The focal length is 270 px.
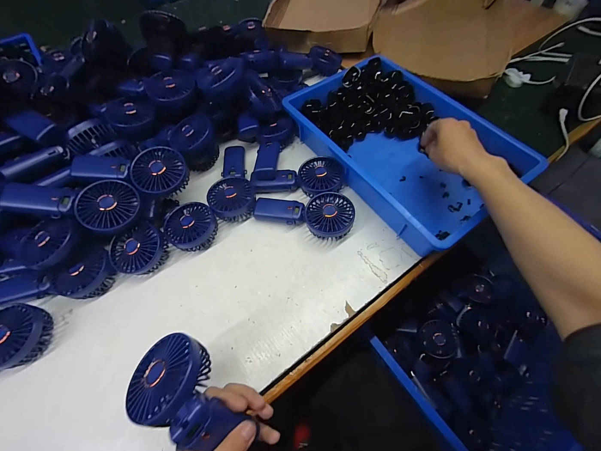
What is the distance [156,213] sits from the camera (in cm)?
47.7

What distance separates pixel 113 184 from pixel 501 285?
1.015 meters

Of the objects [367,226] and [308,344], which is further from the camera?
[367,226]

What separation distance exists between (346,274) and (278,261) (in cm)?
12.0

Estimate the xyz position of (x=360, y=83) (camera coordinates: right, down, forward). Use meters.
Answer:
(0.137, -0.322, 0.610)

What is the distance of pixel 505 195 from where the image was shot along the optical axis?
13.84 inches

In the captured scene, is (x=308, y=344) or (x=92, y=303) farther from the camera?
(x=92, y=303)

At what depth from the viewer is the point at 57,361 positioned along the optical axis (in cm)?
41.0

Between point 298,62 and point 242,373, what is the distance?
68.8cm

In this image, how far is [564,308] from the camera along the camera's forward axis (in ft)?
0.968

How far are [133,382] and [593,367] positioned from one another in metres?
0.438

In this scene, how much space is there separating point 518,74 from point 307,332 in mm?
902

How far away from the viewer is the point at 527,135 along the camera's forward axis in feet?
2.382

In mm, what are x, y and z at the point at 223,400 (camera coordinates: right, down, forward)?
(-79, 177, 272)

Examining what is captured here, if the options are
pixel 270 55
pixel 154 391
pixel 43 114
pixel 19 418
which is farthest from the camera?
pixel 270 55

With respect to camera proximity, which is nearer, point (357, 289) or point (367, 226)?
point (357, 289)

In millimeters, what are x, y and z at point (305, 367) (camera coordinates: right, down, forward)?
(7, 217, 412)

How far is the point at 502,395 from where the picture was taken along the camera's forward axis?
2.290 ft

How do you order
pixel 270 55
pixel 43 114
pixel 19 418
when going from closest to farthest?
pixel 19 418 < pixel 43 114 < pixel 270 55

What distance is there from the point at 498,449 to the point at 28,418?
3.064ft

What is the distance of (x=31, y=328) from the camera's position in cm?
38.3

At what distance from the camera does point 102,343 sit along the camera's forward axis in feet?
1.374

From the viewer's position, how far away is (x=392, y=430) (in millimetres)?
458
